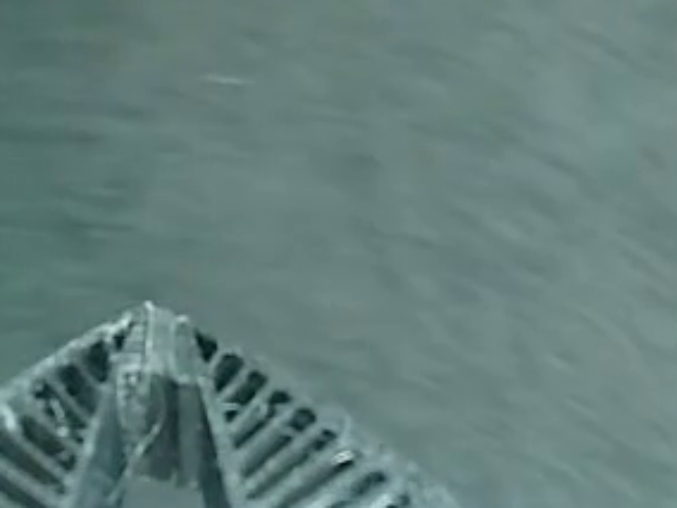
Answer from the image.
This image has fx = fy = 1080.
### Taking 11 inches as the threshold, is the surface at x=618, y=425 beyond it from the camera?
no

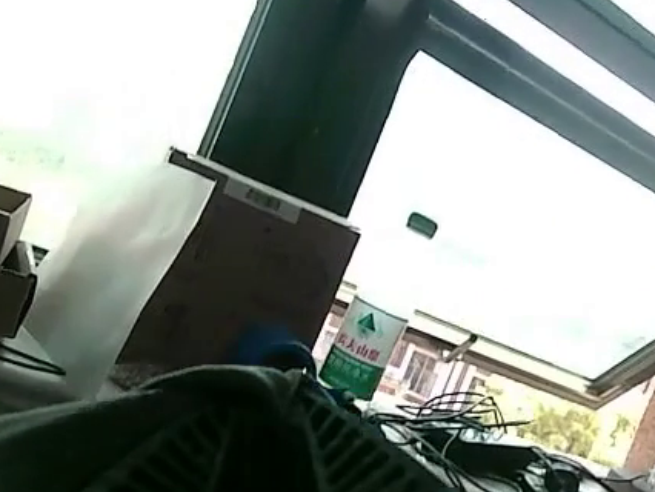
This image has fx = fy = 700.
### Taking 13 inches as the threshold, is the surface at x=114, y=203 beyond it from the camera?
yes

